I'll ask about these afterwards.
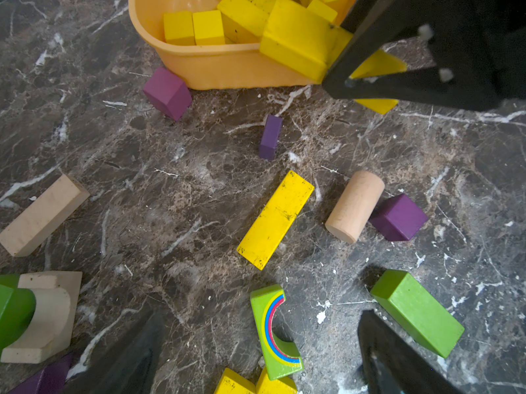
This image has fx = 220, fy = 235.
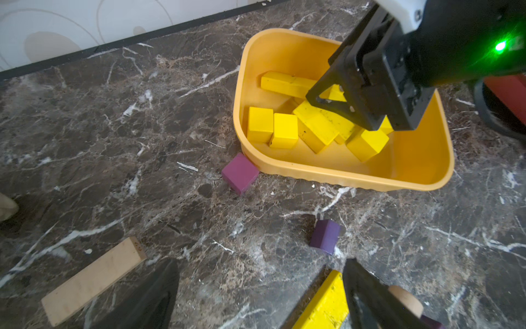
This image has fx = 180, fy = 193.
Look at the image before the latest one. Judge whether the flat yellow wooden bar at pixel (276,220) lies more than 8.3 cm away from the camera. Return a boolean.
True
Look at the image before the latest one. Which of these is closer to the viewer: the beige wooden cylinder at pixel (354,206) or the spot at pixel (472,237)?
The beige wooden cylinder at pixel (354,206)
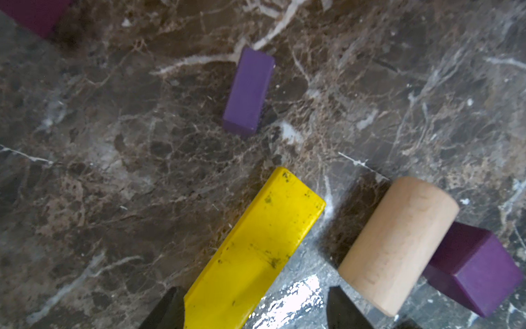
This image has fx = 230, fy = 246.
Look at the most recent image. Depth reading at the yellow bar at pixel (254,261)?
About 11.3 cm
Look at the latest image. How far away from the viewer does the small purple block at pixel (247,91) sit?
About 9.7 cm
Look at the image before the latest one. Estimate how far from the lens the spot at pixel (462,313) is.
About 21.7 cm
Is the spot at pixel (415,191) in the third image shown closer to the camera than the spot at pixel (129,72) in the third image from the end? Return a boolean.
True
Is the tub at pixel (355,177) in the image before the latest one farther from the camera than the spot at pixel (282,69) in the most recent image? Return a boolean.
True
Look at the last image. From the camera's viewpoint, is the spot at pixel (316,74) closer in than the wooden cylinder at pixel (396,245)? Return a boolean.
False
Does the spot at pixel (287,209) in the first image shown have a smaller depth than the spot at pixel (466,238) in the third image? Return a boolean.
False
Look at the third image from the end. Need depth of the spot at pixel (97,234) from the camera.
About 21.2 cm
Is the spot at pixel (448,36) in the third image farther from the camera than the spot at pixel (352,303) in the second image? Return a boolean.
True
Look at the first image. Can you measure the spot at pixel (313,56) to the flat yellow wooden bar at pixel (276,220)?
About 12.6 cm
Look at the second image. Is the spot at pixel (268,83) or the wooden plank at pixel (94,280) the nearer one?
The wooden plank at pixel (94,280)
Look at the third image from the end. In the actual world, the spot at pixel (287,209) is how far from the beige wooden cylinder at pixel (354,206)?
About 5.9 cm
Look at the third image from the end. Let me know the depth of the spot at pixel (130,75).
About 24.6 cm
